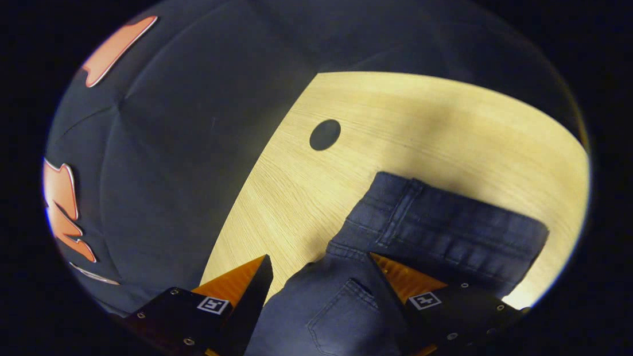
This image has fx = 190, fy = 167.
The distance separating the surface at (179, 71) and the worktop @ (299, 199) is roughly 0.31 m.
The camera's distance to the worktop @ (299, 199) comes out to 0.26 m.
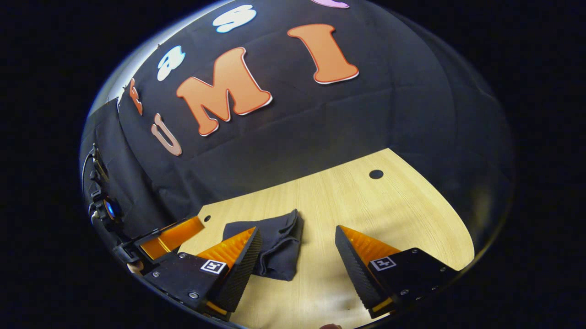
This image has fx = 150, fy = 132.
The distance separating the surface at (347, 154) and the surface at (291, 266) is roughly 0.52 m.
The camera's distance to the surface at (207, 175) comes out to 0.70 m.
